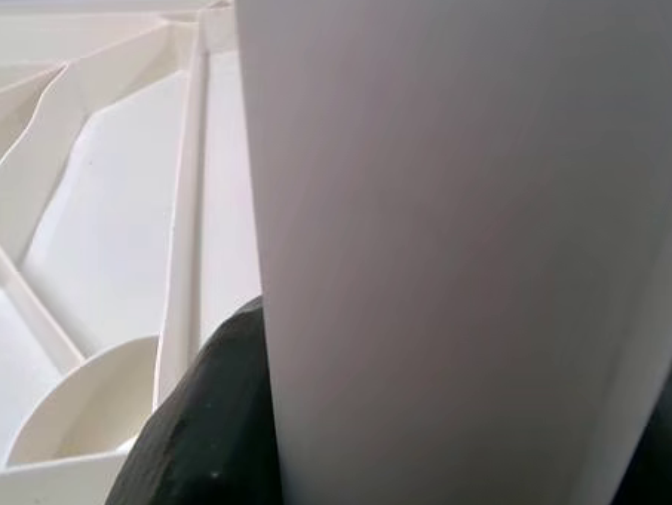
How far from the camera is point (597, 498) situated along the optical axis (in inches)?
2.24

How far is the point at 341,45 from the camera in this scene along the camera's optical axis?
0.050 meters

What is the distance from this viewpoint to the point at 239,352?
6.6 centimetres

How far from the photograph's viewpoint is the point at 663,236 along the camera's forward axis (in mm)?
52

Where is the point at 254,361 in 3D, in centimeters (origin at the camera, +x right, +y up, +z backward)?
(-0.9, -1.2, -6.5)

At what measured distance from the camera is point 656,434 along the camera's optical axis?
0.184 ft

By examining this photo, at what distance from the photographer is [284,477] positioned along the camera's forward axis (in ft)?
0.204

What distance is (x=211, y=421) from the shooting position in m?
0.059

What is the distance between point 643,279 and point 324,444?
34mm

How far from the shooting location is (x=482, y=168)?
5.0 centimetres

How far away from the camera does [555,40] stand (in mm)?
45

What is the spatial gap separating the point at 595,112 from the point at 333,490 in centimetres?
4.2

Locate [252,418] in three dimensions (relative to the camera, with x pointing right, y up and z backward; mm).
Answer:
(-8, -16, -60)

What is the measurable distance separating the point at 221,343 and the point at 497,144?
1.46 inches

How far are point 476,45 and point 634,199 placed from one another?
19mm

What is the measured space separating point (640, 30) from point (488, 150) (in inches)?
0.57

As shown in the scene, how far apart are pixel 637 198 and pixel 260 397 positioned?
40mm

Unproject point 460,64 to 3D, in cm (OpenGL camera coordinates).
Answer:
(1.0, 1.5, -4.7)
